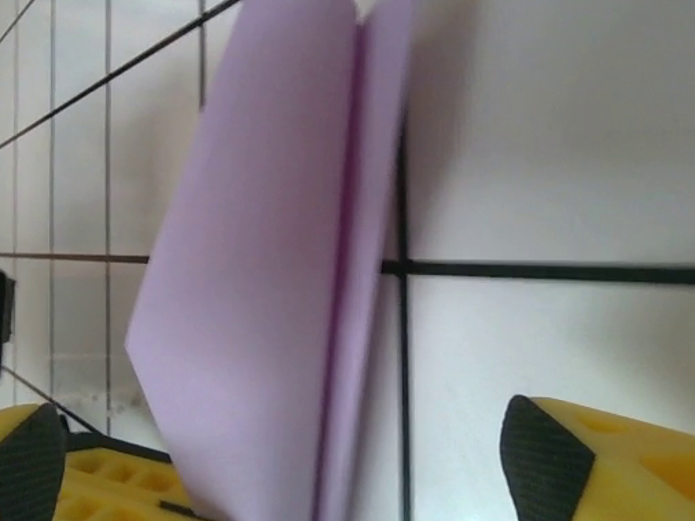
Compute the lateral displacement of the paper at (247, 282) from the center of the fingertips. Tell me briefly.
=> Approximately 8 millimeters left.
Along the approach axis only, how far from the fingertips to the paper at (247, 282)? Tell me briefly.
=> Around 47 millimeters forward.
